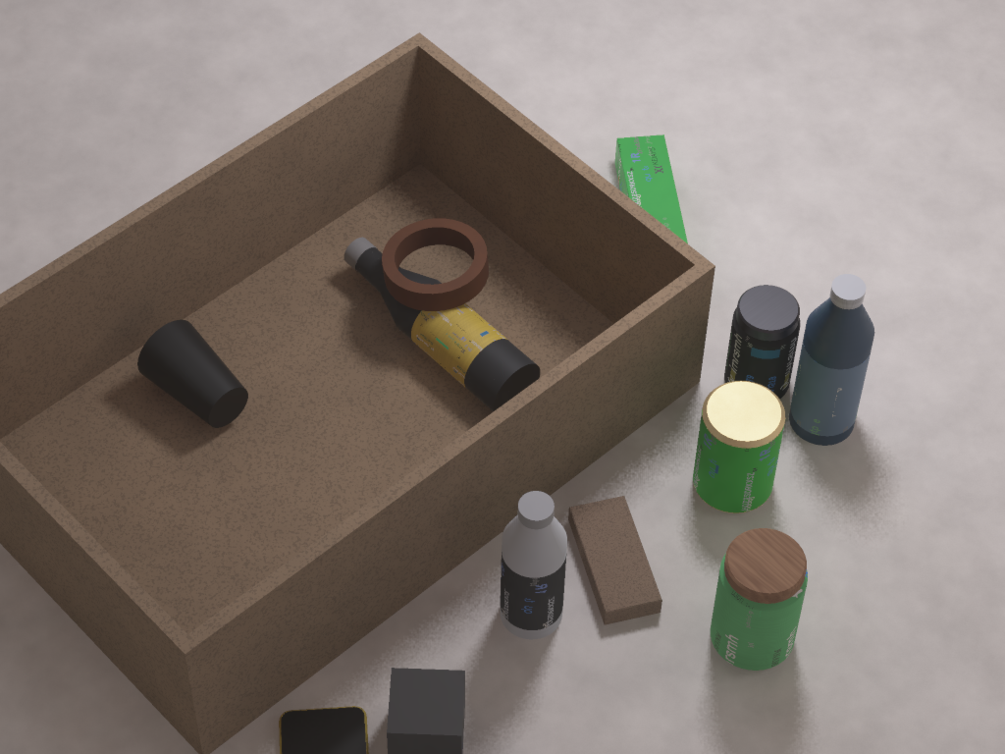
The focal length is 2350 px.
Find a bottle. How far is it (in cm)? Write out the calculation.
Position in the image: (533, 568)
Edges: (502, 564), (565, 566)
Size in pixels = sqrt((565 - 502)^2 + (566 - 564)^2) = 63 px
Actual size: about 5.4 cm
Depth = focal length * actual size / size in pixels = 2350 * 5.4 / 63 = 201.4 cm
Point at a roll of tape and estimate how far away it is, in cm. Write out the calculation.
Position in the image: (437, 292)
Edges: (382, 270), (487, 259)
Size in pixels = sqrt((487 - 382)^2 + (270 - 259)^2) = 106 px
Actual size: about 9.9 cm
Depth = focal length * actual size / size in pixels = 2350 * 9.9 / 106 = 219.5 cm
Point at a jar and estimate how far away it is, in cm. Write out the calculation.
Position in the image: (759, 599)
Edges: (716, 590), (801, 607)
Size in pixels = sqrt((801 - 716)^2 + (607 - 590)^2) = 87 px
Actual size: about 7.2 cm
Depth = focal length * actual size / size in pixels = 2350 * 7.2 / 87 = 194.5 cm
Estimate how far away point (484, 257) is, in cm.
221.5
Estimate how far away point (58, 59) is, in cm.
249.2
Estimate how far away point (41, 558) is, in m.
2.03
